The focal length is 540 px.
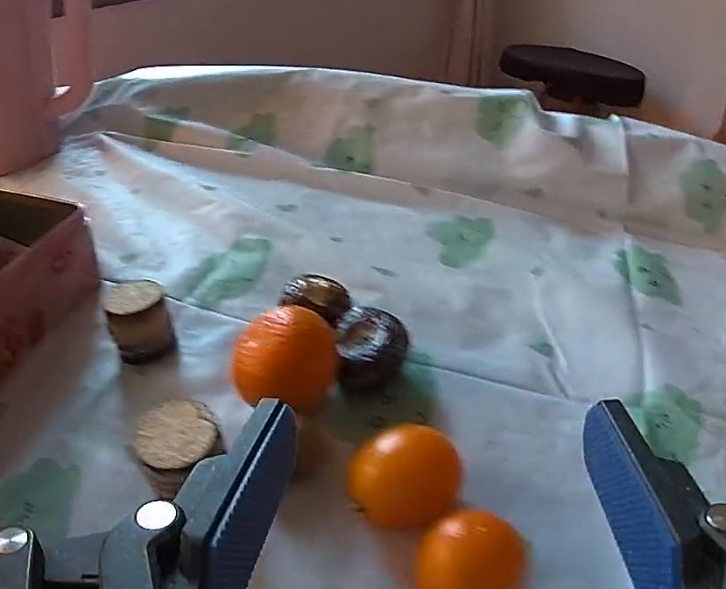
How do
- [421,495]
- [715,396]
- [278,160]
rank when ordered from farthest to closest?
[278,160] → [715,396] → [421,495]

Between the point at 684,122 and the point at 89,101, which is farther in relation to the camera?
the point at 684,122

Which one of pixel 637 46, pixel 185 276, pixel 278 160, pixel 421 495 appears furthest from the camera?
pixel 637 46

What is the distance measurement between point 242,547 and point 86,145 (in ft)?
1.648

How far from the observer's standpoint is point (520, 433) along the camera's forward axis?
214 millimetres

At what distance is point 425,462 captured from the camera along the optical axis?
6.66 inches

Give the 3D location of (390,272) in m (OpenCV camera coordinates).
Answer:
(0.016, -0.013, 0.309)

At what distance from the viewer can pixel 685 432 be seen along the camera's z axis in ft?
0.667

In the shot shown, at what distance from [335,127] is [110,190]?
0.195 meters

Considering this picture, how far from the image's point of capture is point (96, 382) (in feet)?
0.763

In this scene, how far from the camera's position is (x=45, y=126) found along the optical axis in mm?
452

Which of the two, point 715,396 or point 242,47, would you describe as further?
point 242,47

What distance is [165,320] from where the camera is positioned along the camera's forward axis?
0.812ft

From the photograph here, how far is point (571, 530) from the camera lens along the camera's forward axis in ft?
0.568

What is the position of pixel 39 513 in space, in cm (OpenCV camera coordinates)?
(-12.9, 8.6, 17.1)

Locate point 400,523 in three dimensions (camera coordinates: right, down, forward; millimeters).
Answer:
(11, 77, 168)

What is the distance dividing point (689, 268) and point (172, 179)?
0.389 m

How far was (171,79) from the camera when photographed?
48.5 centimetres

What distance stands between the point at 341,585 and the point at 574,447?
111 millimetres

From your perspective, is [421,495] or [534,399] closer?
[421,495]

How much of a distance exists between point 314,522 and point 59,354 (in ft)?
0.532

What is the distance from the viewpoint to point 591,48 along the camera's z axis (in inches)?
82.94

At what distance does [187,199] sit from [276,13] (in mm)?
1389
